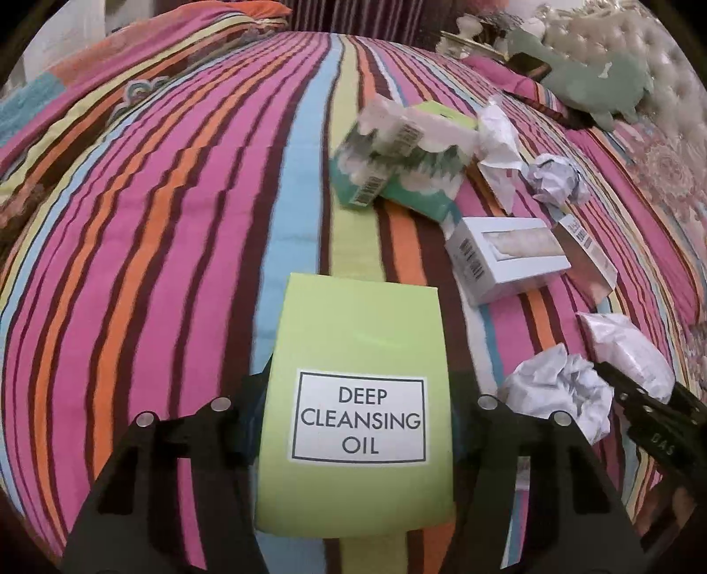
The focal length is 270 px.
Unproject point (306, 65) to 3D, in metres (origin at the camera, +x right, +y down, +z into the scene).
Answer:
(-0.086, -0.407, 0.369)

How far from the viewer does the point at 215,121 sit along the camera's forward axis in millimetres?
223

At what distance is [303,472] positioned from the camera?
0.062 metres

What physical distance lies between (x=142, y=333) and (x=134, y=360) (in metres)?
0.016

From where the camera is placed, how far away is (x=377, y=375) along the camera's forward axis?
7.9 centimetres

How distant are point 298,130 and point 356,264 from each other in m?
0.163

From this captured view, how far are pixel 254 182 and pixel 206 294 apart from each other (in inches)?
3.71

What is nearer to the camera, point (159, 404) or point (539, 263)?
point (159, 404)

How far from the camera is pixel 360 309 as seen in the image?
3.58 inches

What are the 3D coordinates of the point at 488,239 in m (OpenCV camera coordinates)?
(0.078, -0.028, 0.142)

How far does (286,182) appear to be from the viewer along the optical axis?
0.599 feet

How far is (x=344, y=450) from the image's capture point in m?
0.067

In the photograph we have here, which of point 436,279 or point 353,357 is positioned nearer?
point 353,357

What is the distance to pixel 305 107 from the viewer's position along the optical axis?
0.840 ft

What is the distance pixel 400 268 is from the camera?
159 millimetres

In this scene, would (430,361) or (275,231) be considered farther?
(275,231)

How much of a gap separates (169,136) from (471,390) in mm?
327

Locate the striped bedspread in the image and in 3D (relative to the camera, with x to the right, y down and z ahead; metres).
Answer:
[176, 220], at (-0.119, -0.045, 0.151)
